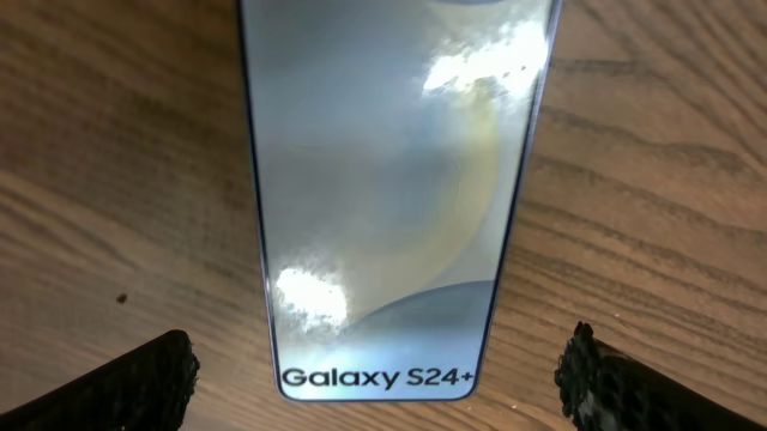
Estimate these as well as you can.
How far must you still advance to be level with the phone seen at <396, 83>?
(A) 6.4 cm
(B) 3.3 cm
(B)
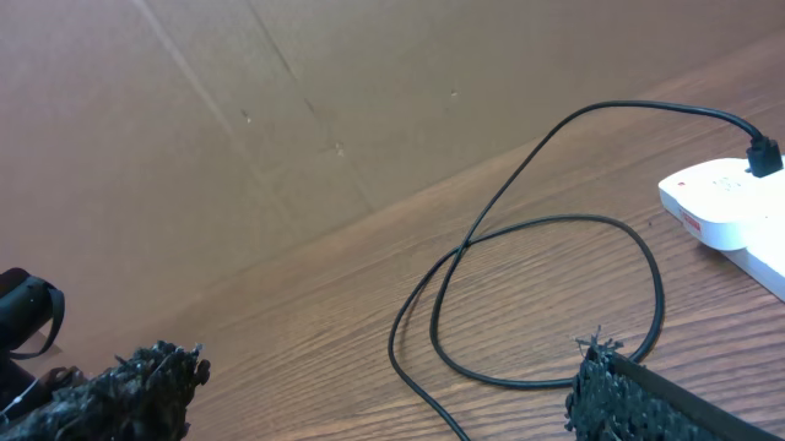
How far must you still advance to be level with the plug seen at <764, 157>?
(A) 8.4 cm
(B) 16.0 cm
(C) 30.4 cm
(B)
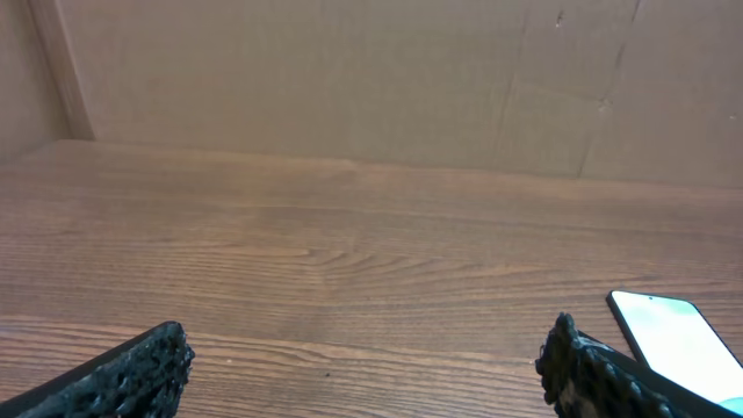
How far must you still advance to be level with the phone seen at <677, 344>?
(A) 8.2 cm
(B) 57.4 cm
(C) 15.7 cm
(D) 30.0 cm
(C)
